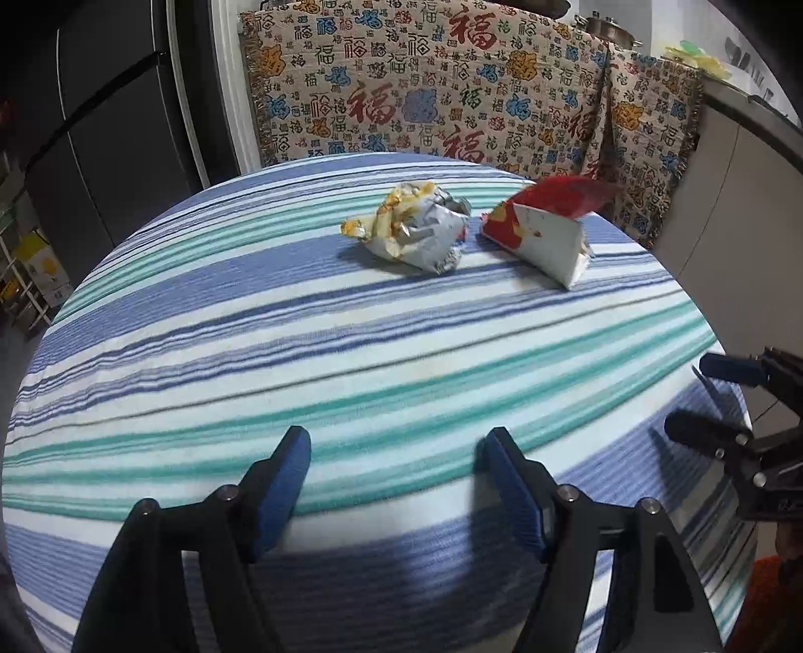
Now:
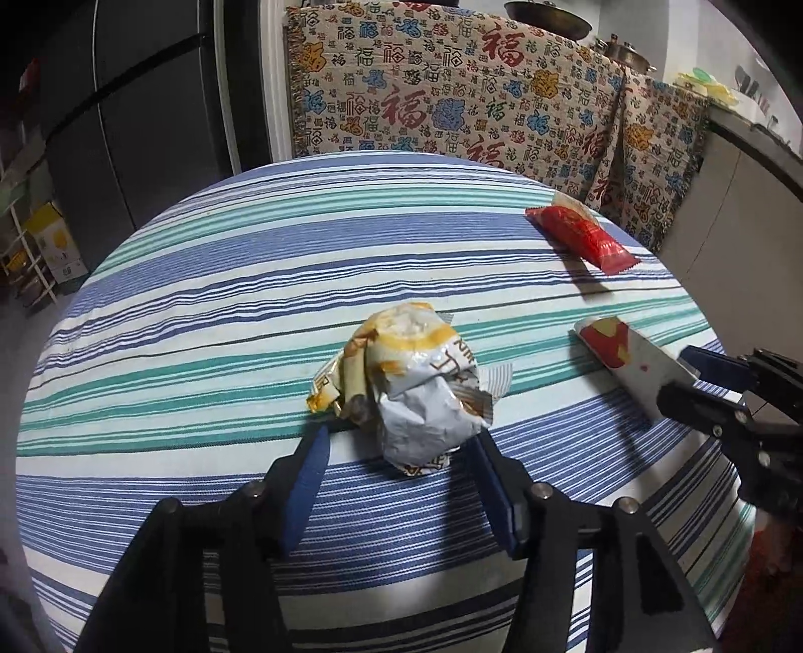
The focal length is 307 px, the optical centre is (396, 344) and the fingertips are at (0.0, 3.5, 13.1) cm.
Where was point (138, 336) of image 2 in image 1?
[73, 401]
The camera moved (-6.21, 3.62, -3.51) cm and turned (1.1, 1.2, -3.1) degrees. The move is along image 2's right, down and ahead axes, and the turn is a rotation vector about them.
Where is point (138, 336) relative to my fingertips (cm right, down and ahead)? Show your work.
In image 1: (73, 401)
Lens distortion: too large to triangulate
Depth by eye ≈ 15.0 cm
Right of the camera ≈ -17.1 cm
Down from the camera ≈ -0.5 cm
From the fingertips = (right, down, depth) − fingertips = (-17.1, -0.5, 15.0) − (0.0, 3.5, 13.1) = (-17.1, -4.0, 1.9) cm
Would the fingertips close on that exact spot? no
